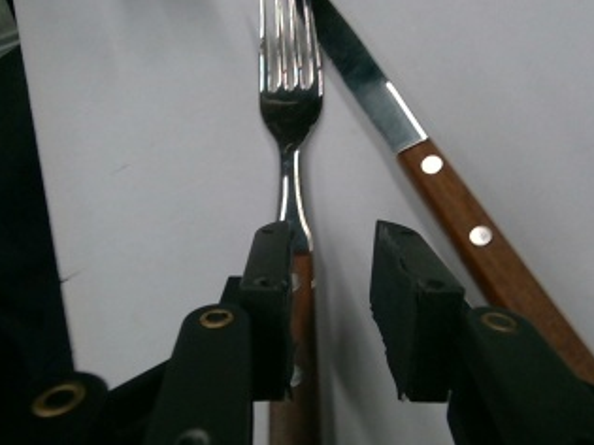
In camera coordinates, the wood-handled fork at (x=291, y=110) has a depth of 150 mm.
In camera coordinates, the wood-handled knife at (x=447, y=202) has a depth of 127 mm.
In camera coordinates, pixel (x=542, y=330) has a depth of 103 mm.
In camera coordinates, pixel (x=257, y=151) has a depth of 150 mm.
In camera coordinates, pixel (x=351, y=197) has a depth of 140 mm.
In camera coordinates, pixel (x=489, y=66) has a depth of 152 mm.
